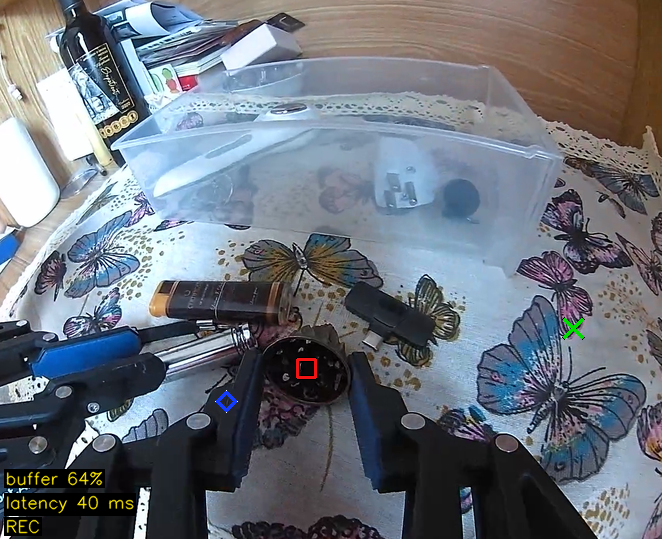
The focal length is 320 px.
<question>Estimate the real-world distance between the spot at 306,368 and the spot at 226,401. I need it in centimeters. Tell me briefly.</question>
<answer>Roughly 3.6 cm in a straight line.</answer>
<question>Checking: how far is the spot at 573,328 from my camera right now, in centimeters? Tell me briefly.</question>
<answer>That's 12.8 cm.</answer>
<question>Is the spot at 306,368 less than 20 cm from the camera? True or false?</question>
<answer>true</answer>
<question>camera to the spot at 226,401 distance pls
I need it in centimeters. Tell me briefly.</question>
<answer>8.2 cm from the camera.</answer>
